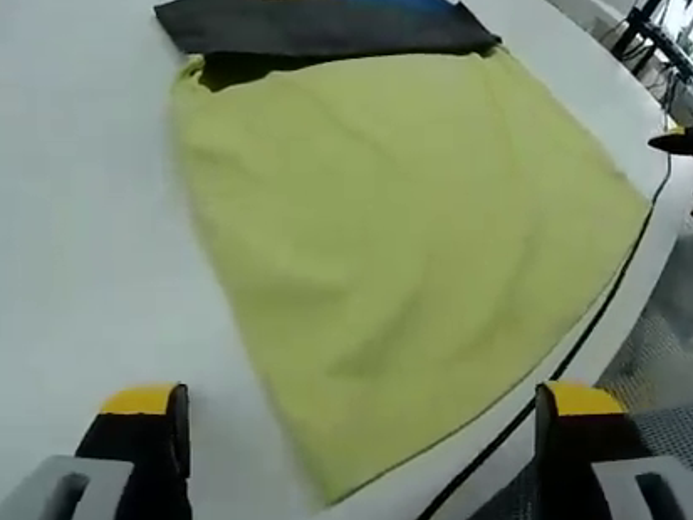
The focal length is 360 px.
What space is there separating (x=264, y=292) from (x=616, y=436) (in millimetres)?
140

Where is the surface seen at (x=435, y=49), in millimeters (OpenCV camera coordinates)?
(83, -197, 283)

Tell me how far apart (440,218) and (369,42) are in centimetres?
18.0

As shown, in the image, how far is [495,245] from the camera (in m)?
0.188

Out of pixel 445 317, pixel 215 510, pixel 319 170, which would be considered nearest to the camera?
pixel 215 510

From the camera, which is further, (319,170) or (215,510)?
(319,170)

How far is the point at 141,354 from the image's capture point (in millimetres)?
126

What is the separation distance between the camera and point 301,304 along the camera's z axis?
149 millimetres

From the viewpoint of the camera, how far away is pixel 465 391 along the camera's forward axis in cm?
14.6

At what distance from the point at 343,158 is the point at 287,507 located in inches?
6.86

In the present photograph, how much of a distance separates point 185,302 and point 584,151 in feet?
1.120

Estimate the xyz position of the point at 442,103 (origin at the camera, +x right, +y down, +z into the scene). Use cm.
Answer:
(7.2, -11.8, 24.2)

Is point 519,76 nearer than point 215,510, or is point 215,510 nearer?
point 215,510

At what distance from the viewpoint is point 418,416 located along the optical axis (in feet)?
0.451

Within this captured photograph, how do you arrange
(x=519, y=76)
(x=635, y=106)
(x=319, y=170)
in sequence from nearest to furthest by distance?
(x=319, y=170)
(x=519, y=76)
(x=635, y=106)

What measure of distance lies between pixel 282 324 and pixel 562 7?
538.0cm

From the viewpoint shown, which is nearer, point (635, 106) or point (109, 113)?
point (109, 113)

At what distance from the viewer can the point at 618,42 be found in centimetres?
64.6

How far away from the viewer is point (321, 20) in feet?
0.858

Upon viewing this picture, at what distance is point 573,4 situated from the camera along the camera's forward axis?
3.014 m

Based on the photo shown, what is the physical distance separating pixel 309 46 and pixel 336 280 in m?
0.191

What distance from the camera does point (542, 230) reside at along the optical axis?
204 mm

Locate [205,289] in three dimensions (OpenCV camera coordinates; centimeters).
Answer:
(-6.1, 1.3, 14.5)
